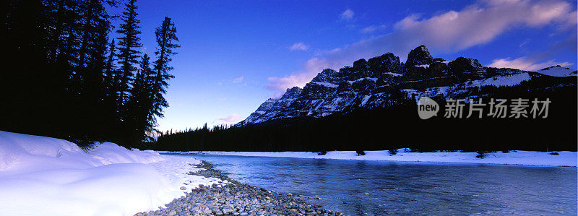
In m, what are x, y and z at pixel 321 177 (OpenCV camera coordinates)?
(2.44, 5.26, 18.98)

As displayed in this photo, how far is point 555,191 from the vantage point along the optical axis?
12.7 metres

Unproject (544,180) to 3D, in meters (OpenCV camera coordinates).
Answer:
(17.04, 4.87, 16.69)

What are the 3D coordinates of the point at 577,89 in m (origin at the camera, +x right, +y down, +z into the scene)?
(65.77, -4.12, 57.00)

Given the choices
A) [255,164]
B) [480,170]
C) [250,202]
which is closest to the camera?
[250,202]

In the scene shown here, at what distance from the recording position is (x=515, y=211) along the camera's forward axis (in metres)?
8.52

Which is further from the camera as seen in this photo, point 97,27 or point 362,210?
point 97,27

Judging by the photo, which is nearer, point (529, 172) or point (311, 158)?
point (529, 172)

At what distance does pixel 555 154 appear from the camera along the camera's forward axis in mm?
38125

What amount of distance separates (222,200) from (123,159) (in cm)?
1054

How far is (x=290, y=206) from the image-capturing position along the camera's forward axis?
8625 mm

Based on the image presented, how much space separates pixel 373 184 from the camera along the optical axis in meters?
15.3

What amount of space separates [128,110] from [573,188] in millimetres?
33955

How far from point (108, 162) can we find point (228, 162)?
25941 millimetres

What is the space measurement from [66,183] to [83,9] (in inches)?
729

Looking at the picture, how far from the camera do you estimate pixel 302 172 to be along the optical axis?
23.5 metres

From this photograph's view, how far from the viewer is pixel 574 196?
11070 millimetres

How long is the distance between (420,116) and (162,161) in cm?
7112

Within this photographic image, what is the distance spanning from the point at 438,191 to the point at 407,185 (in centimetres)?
232

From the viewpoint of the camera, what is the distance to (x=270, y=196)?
34.2 ft

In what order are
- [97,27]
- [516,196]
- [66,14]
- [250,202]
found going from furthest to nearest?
[97,27], [66,14], [516,196], [250,202]

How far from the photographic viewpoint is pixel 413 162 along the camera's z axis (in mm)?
44156

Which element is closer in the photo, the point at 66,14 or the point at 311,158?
the point at 66,14
